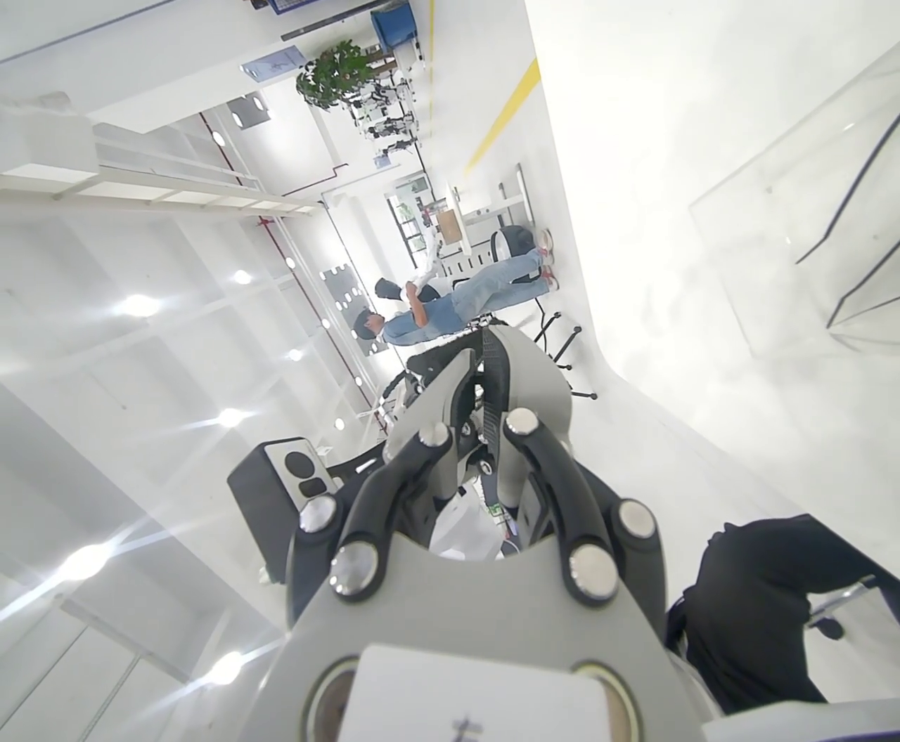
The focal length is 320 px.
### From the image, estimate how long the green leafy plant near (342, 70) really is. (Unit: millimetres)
1073 mm, roughly.

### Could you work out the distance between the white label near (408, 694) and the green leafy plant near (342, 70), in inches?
That's roughly 238.5 in.

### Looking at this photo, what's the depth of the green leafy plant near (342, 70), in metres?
Approximately 4.322 m.

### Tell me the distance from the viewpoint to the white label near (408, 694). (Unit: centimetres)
I'd say 4.4 cm.

